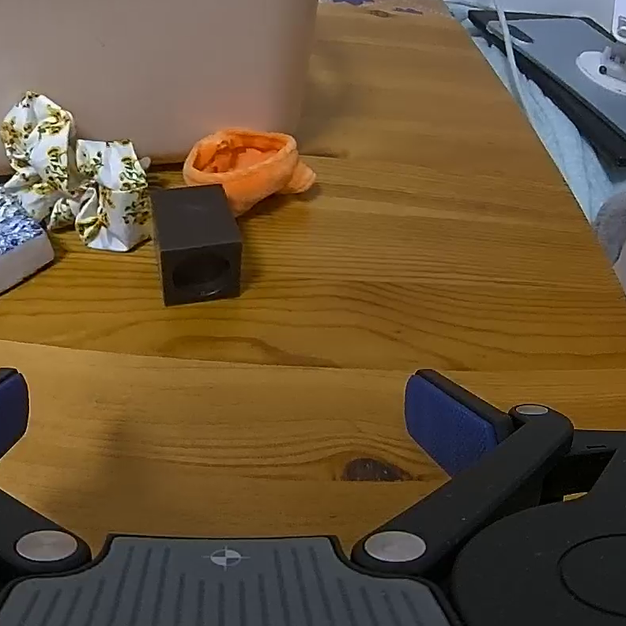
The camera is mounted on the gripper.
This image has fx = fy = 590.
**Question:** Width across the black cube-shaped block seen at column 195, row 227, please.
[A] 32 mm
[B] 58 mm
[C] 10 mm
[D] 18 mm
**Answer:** [A]

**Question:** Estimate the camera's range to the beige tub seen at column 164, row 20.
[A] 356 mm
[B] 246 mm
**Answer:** [B]

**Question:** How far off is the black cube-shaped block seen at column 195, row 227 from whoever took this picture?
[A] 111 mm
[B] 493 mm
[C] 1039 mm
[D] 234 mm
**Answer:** [D]

